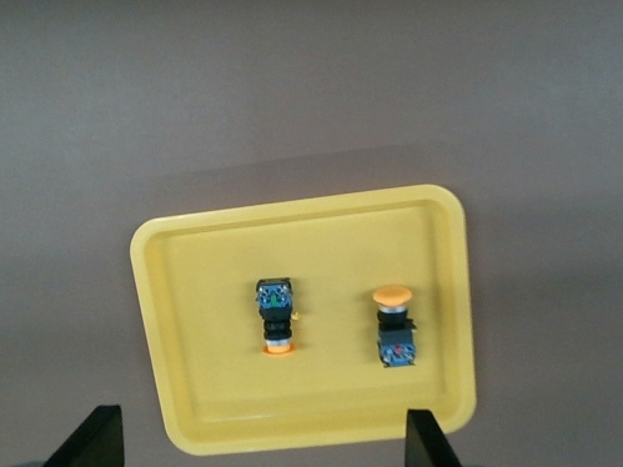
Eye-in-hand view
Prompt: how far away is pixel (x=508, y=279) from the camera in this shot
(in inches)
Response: roughly 20.0 inches

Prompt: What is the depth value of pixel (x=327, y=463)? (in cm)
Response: roughly 54.9 centimetres

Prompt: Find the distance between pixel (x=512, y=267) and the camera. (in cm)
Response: roughly 50.7 centimetres

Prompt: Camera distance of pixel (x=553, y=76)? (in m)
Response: roughly 0.476 metres

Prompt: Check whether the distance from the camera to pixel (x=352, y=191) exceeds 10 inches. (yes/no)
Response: yes

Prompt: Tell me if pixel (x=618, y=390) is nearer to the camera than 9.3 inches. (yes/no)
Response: no

